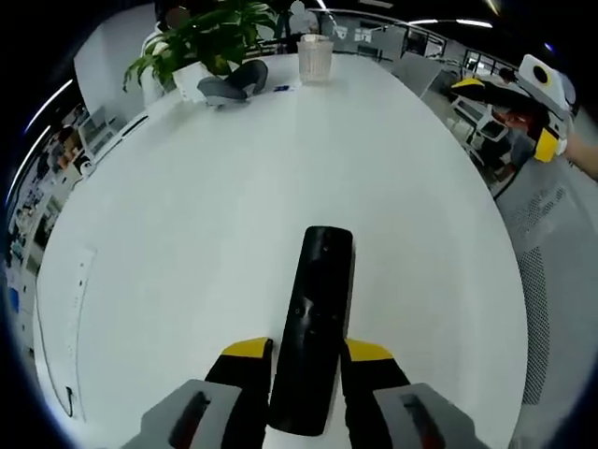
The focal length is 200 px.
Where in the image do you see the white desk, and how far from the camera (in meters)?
(187, 215), 0.180 meters

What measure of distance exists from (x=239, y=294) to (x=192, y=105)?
0.547 meters

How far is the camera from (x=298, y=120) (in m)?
0.270

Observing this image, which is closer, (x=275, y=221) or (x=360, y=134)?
(x=275, y=221)

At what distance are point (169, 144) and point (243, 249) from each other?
299mm

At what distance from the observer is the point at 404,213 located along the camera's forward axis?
0.177 meters

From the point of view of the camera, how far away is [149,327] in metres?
0.122

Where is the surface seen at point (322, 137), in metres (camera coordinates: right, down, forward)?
(0.018, -0.140, 0.241)

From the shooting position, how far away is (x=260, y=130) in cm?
25.7

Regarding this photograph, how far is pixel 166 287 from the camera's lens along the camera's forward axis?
0.142 metres

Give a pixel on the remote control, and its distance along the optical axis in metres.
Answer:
[314, 327], 0.109 metres

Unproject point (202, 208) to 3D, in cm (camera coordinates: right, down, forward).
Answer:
(-11.2, -3.5, 18.4)

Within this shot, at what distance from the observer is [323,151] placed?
0.738 ft

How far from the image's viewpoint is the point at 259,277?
0.486 ft

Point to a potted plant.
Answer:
(201, 43)

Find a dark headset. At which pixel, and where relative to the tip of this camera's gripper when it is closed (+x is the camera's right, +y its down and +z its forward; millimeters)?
(229,86), offset (-149, -343, 141)

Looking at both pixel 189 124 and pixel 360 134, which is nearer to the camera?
pixel 360 134

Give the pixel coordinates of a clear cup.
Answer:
[315, 58]

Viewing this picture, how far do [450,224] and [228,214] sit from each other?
0.230 meters

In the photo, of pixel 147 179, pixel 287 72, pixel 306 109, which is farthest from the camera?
pixel 287 72

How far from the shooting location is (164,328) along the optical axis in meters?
0.124

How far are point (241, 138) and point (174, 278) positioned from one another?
0.687 ft
